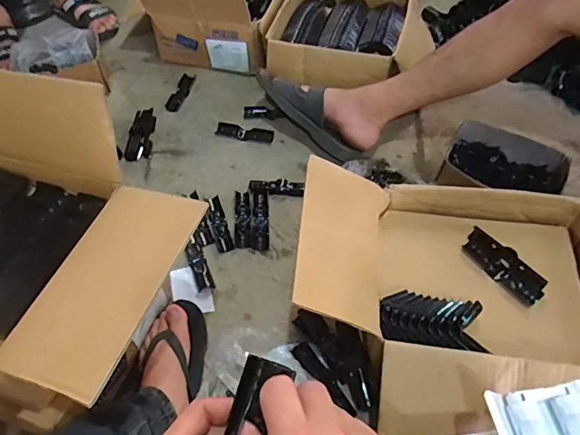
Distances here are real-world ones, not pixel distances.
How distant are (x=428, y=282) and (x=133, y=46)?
99.8 cm

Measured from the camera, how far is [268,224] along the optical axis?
0.912 meters

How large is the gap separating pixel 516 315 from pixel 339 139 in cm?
46.7

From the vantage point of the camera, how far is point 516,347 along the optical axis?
68.6 centimetres

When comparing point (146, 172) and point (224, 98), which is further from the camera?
point (224, 98)

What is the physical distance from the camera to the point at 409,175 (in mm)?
1001

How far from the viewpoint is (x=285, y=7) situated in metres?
1.146

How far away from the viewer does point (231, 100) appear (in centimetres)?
112.1

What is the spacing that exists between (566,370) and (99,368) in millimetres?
558

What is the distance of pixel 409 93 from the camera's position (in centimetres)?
93.7

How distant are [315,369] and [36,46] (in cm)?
97.7

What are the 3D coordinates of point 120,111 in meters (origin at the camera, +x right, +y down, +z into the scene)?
(-0.408, -0.255, 1.113)

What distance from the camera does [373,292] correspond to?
0.672 m

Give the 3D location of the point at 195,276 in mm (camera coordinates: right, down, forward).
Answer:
(-171, 107, 845)

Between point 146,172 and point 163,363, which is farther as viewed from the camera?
point 146,172

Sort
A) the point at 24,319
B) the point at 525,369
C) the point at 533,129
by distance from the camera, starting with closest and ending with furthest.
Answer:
1. the point at 24,319
2. the point at 525,369
3. the point at 533,129

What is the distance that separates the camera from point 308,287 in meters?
0.620

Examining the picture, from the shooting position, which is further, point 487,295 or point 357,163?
point 357,163

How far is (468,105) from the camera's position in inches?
44.31

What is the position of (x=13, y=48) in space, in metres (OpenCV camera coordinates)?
(-0.672, -0.411, 1.109)

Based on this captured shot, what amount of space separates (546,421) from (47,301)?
0.559m

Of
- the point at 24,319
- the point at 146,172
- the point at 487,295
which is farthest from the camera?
the point at 146,172

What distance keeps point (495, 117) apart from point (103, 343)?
99.3cm
